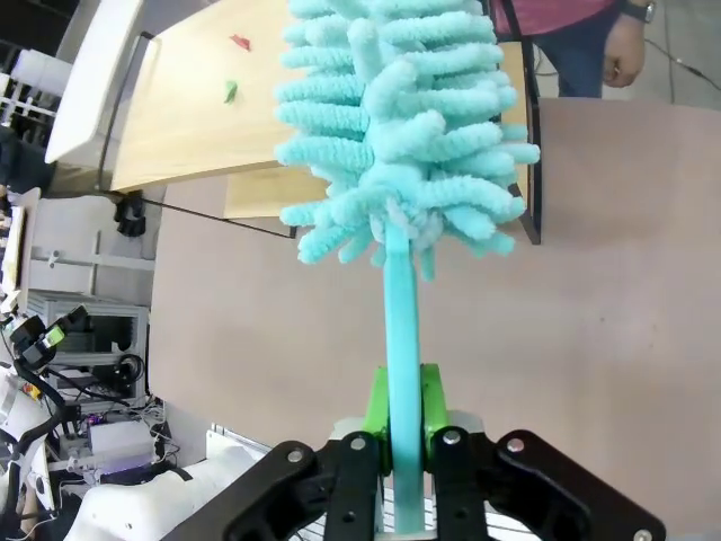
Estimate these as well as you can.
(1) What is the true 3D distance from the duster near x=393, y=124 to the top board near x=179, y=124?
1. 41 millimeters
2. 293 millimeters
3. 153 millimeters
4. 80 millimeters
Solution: 2
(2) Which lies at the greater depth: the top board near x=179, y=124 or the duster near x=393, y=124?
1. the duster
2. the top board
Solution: 2
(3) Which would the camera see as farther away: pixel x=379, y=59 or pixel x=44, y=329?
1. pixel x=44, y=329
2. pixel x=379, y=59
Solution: 1
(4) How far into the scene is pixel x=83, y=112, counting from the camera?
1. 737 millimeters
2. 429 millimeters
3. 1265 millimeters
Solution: 3
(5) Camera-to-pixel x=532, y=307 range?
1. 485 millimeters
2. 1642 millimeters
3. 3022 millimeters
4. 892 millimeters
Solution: 1
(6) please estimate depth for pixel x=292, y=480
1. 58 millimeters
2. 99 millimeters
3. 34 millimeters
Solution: 2
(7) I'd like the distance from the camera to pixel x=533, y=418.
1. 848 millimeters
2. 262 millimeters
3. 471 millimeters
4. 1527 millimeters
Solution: 3
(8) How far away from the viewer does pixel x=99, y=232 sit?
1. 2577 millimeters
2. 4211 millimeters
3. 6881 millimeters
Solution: 1
